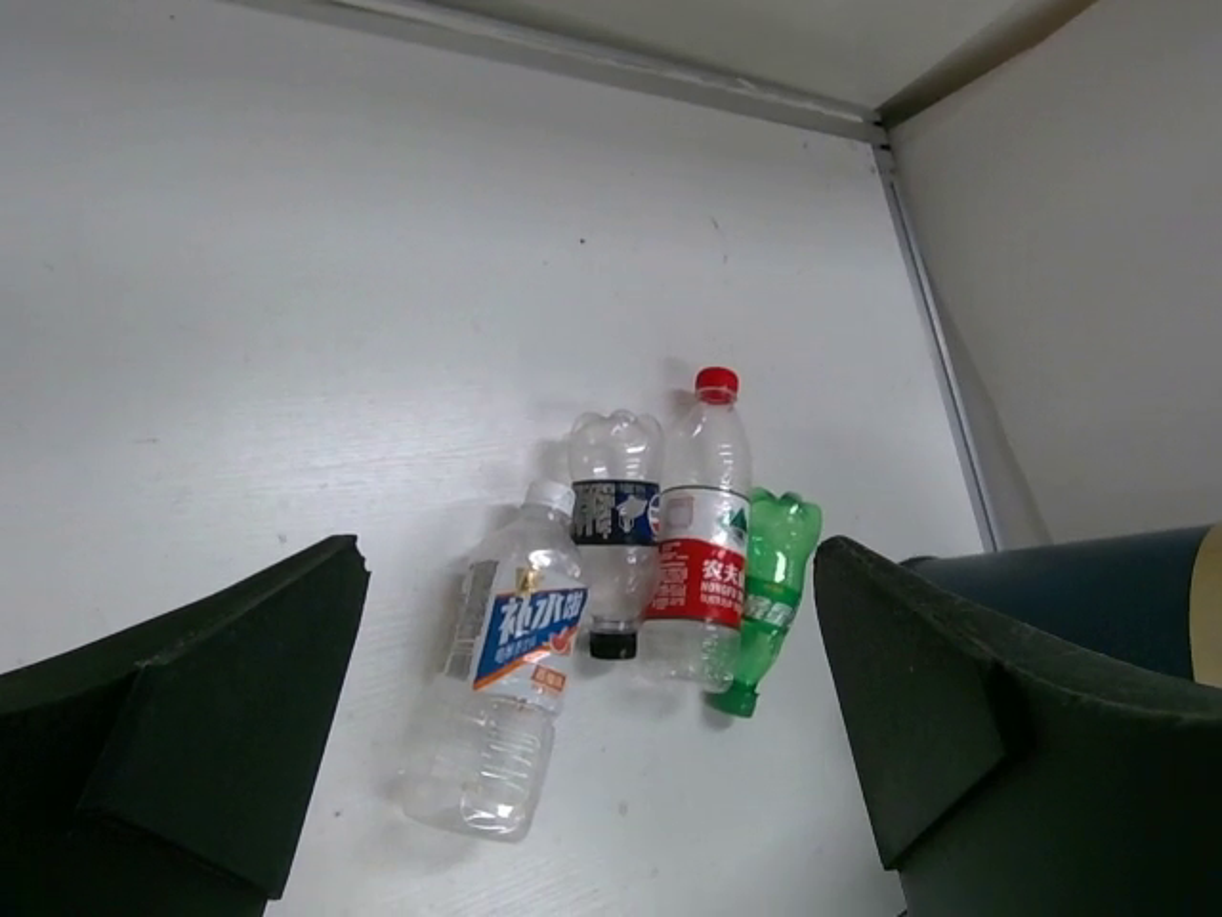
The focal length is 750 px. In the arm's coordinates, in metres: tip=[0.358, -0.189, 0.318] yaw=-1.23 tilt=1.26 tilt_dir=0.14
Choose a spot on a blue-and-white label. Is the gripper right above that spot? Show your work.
Blue-and-white label: at (508, 669)
Going straight down, the gripper lands at: (305, 652)
Offset right in the picture ≈ 0.089 m
Offset up in the picture ≈ -0.009 m
Picture right, in the arm's axes = (cos(yaw), sin(yaw)) = (cos(-1.23), sin(-1.23)) = (0.334, -0.942)
Picture up, in the arm's axes = (-sin(yaw), cos(yaw)) = (0.942, 0.334)
Move = offset right × picture right + offset up × picture up = 0.089 × (0.334, -0.942) + (-0.009) × (0.942, 0.334) = (0.021, -0.087) m
New position = tip + move = (0.358, -0.189) + (0.021, -0.087) = (0.379, -0.276) m
Distance to move = √(0.021² + (-0.087)²) = 0.089 m
Lined up (within 0.02 m)? 0.089 ≥ 0.02, so no
